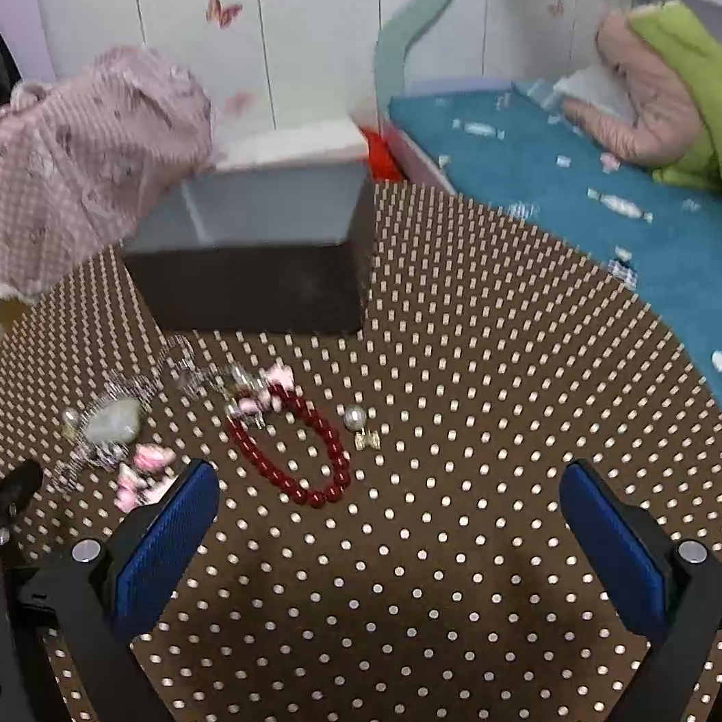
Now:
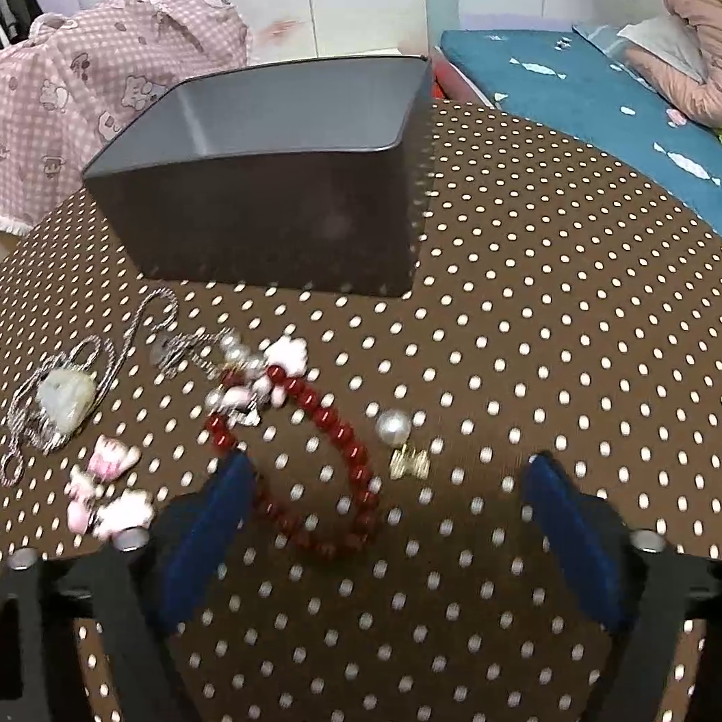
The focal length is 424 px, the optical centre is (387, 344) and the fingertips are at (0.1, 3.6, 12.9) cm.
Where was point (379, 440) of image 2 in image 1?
[346, 427]
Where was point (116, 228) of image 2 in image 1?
[139, 294]
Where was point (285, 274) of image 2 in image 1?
[269, 322]
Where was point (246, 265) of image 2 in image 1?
[240, 317]
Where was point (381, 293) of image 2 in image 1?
[341, 333]
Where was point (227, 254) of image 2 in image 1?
[225, 311]
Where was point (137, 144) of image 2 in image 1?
[158, 227]
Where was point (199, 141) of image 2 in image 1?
[201, 232]
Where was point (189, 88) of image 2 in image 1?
[189, 189]
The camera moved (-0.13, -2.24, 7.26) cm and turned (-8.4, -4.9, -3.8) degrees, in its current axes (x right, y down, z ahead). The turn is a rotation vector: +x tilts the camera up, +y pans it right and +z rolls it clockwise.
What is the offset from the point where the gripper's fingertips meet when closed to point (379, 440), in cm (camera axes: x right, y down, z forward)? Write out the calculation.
In image 1: (346, 427)
Lens distortion: small
With the camera's turn undone = (346, 427) rotated by (8.4, 4.9, 3.8) degrees = (380, 362)
Disparity in y = 362 - 440 = -78 px
Pixels from centre = 362 - 344 = 18 px
Depth = (focal length * move down - pixels from centre * move ahead) / disparity = (424 * (-2.24) - 18 * 7.26) / (-78) = (-949.76 - 130.68) / (-78) = -1080.44 / (-78) = 13.9 cm
Right of the camera = (x - centre x) * depth / focal length = (379 - 387) * 13.9 / 424 = -0.3 cm
Down from the camera = (y - centre y) * depth / focal length = (440 - 344) * 13.9 / 424 = 3.1 cm
Offset = (right, down, depth) - fingertips = (-0.3, 3.1, 13.9) - (0.1, 3.6, 12.9) = (-0.4, -0.5, 1.0) cm
Would the fingertips close on that exact spot? maybe
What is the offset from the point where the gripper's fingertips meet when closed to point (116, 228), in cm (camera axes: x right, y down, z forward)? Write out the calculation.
In image 1: (139, 294)
Lens distortion: too large to triangulate
Depth by eye: about 16.2 cm
Right of the camera: about -12.6 cm
Down from the camera: about -5.4 cm
Offset = (right, down, depth) - fingertips = (-12.6, -5.4, 16.2) - (0.1, 3.6, 12.9) = (-12.7, -9.0, 3.3) cm
Would the fingertips close on that exact spot? no
